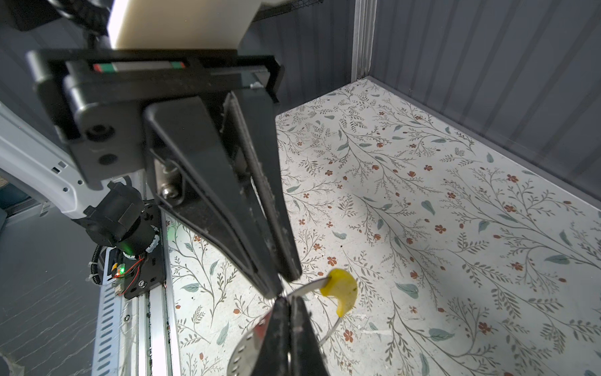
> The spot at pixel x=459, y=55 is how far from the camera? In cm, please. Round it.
Approximately 54 cm.
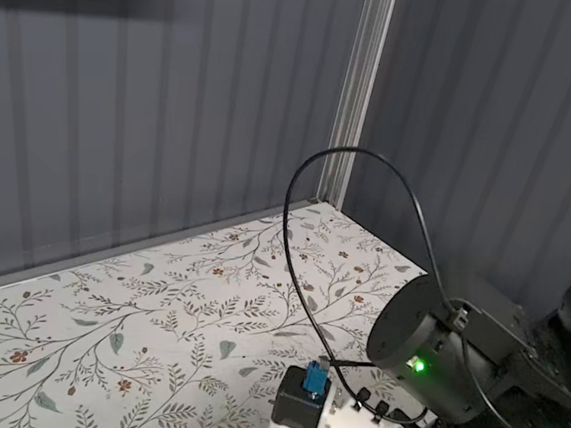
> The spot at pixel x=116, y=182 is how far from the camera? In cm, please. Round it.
Approximately 70 cm.
